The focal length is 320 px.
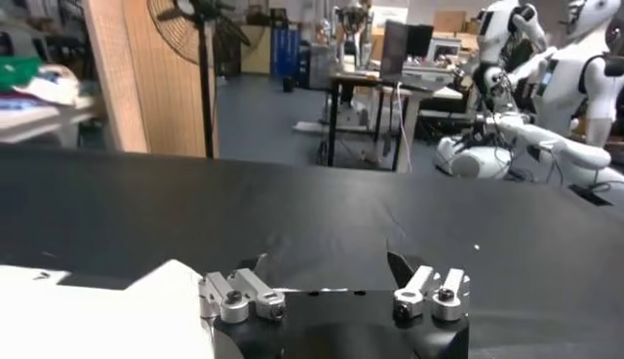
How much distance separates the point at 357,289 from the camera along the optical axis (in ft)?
0.998

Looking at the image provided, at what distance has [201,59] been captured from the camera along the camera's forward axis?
1.322m

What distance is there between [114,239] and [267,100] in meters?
4.709

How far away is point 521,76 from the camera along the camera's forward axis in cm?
213.7

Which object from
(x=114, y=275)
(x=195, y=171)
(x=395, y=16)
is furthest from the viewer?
(x=395, y=16)

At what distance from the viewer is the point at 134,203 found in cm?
41.9

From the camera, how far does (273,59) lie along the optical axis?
666.9 centimetres

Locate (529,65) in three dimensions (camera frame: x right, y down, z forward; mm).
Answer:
(1450, -796, 2133)

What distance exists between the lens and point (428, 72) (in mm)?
3137

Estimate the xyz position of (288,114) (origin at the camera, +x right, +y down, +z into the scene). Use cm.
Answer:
(-33.9, -91.6, 421.4)

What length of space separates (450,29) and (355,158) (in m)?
4.671

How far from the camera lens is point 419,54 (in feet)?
11.754

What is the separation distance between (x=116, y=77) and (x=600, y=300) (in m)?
1.294

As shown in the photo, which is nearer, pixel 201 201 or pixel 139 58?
pixel 201 201

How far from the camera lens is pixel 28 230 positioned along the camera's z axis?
354 millimetres

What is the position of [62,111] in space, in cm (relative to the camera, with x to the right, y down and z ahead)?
(-68.9, -20.0, 87.2)

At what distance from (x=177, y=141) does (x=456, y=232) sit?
1.874m

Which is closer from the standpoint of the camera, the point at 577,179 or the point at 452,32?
the point at 577,179

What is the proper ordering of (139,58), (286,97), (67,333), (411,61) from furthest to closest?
(286,97), (411,61), (139,58), (67,333)

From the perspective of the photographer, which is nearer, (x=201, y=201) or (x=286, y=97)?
(x=201, y=201)

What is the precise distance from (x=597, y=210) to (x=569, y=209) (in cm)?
4.5

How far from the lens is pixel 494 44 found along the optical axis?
2.250 metres

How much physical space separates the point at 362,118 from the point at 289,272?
3630 millimetres
